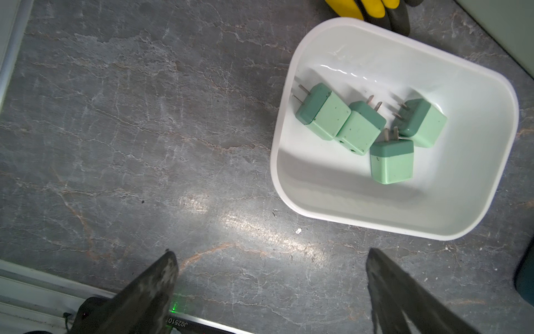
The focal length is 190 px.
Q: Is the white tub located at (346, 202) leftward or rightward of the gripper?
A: right
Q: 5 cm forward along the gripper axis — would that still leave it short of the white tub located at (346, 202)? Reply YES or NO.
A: YES
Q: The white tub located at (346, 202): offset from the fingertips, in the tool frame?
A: right 9.5 cm, down 5.3 cm, forward 11.9 cm
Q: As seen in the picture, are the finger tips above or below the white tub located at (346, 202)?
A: below
